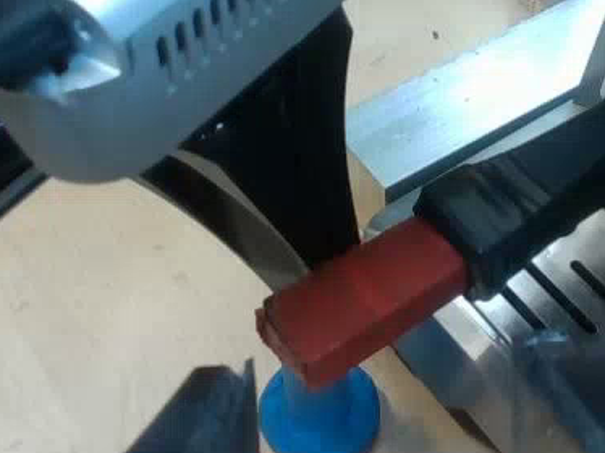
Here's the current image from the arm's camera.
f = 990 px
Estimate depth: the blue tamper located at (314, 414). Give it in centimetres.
approximately 38.9 centimetres

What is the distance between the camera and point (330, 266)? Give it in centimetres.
approximately 23.2 centimetres

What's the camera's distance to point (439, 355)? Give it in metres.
approximately 0.394 metres

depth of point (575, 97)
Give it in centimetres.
approximately 45.5 centimetres

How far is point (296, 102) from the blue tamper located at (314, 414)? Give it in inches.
approximately 8.4 inches

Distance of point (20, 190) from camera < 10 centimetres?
nope

